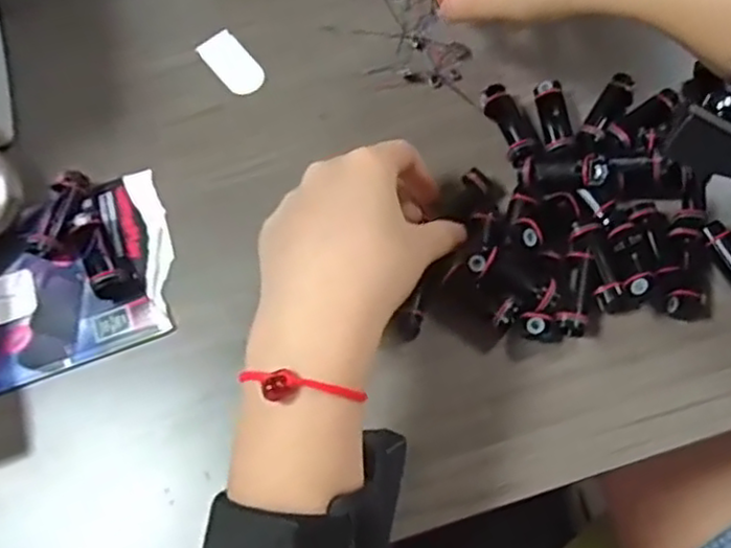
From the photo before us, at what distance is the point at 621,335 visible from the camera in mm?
347

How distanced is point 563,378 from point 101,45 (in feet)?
1.149

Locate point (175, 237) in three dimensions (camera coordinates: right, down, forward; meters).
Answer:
(-0.102, -0.020, 0.418)

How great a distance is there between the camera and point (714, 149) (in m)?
0.309

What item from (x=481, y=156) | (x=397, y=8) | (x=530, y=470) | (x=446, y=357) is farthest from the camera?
(x=397, y=8)

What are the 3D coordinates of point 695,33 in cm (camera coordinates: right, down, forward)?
(14.3, -10.4, 28.6)

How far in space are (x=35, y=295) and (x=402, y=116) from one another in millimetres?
223

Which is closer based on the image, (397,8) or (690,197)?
(690,197)

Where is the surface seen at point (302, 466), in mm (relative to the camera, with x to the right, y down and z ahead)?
(-20, 68, 257)

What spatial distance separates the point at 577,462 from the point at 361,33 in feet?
0.929

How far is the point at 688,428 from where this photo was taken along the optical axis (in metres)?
0.327

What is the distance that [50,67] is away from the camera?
1.557ft

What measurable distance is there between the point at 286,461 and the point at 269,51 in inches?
11.10

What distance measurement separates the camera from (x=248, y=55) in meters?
0.454

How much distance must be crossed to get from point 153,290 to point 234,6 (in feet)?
0.626

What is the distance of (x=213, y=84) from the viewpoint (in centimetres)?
45.3

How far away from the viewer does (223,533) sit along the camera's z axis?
0.868 feet

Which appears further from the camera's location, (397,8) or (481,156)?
(397,8)

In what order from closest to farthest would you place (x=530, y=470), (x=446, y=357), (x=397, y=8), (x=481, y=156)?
(x=530, y=470) < (x=446, y=357) < (x=481, y=156) < (x=397, y=8)

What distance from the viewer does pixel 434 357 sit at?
36.1 centimetres

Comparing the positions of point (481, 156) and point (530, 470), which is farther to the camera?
point (481, 156)

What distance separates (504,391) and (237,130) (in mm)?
225

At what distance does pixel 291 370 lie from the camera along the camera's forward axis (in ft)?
0.860
